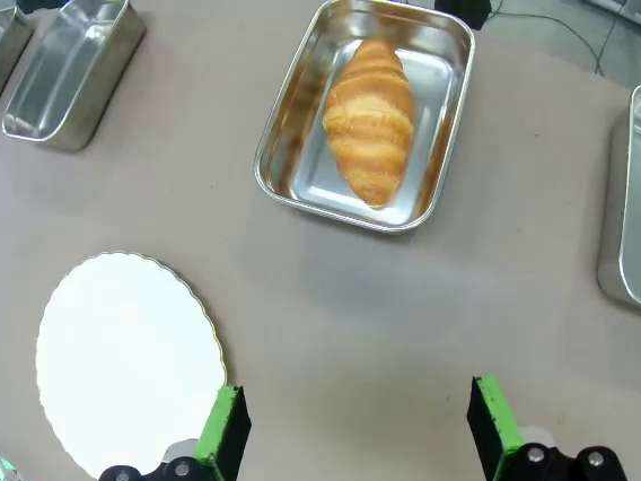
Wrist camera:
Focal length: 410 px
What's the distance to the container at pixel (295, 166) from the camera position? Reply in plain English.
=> Relative to the camera, the container at pixel (295, 166) sits at a depth of 31.7 cm.
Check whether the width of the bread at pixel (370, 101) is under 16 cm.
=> yes
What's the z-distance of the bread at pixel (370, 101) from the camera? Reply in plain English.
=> From the lens, the bread at pixel (370, 101) is about 26.9 cm away.
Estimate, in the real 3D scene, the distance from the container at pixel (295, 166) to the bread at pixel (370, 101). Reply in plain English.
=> A string stretched from the container at pixel (295, 166) to the bread at pixel (370, 101) would measure 8.3 cm.
